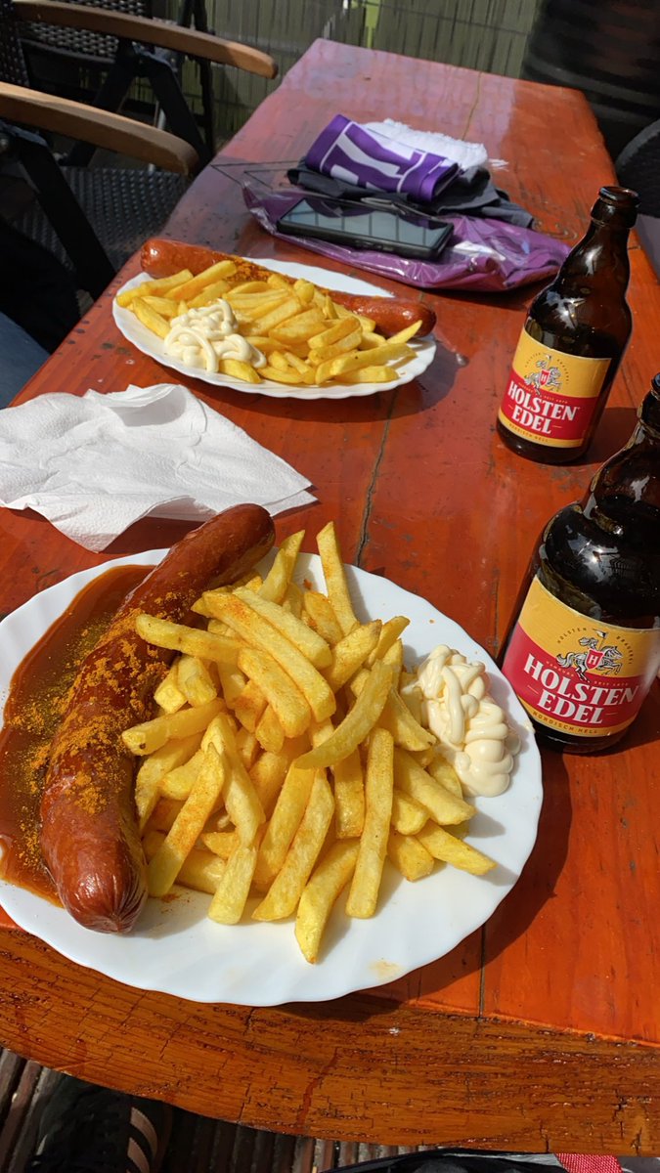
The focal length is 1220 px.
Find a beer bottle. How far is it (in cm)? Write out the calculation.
Pixel: (572, 342)
Endpoints: (535, 457), (624, 188)
Size in the image = √((624 - 535)² + (457 - 188)²) = 283 px
Real size ≈ 17.8 cm
Distance = focal length · real size / size in the image = 1220 · 17.8 / 283 = 76.7 cm
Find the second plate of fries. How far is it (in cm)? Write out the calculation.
Pixel: (286, 338)
Endpoints: (112, 312), (432, 359)
Size in the image = √((432 - 112)² + (359 - 312)²) = 323 px
Real size ≈ 22.7 cm
Distance = focal length · real size / size in the image = 1220 · 22.7 / 323 = 85.7 cm
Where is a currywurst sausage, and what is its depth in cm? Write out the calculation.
Pixel: (117, 705)
Endpoints: (65, 905), (234, 508)
Size in the image = √((234 - 65)² + (905 - 508)²) = 431 px
Real size ≈ 19.7 cm
Distance = focal length · real size / size in the image = 1220 · 19.7 / 431 = 55.8 cm
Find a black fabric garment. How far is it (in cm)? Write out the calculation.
Pixel: (449, 200)
Endpoints: (289, 180), (533, 217)
Size in the image = √((533 - 289)² + (217 - 180)²) = 247 px
Real size ≈ 23.3 cm
Distance = focal length · real size / size in the image = 1220 · 23.3 / 247 = 115.1 cm
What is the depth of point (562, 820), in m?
0.622
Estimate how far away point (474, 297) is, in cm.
106.5
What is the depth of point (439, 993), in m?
0.555
